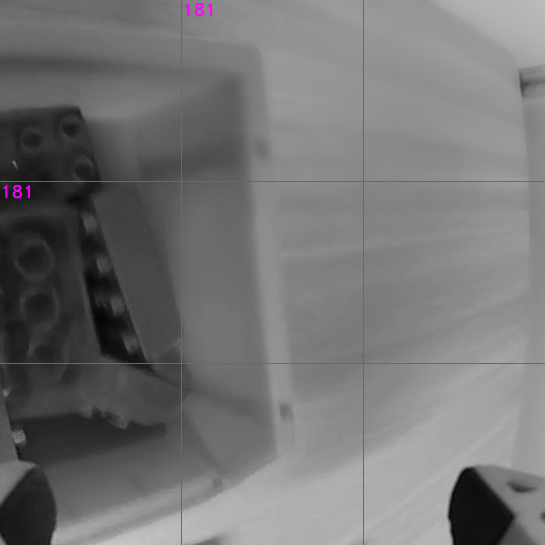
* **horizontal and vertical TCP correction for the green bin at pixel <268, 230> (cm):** 0.5 to the right, then 1.1 up
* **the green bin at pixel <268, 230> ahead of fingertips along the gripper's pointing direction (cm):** 9.4
